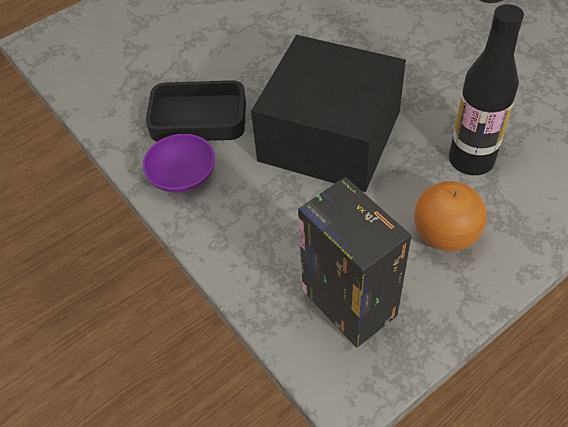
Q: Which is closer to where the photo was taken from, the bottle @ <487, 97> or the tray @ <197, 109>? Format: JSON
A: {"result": "bottle"}
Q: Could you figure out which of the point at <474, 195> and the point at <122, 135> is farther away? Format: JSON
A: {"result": "point at <122, 135>"}
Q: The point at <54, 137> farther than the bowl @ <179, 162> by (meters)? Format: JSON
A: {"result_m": 1.288}
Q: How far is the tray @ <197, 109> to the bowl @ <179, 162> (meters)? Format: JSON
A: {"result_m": 0.100}
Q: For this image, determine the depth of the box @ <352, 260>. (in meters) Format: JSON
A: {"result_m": 0.630}
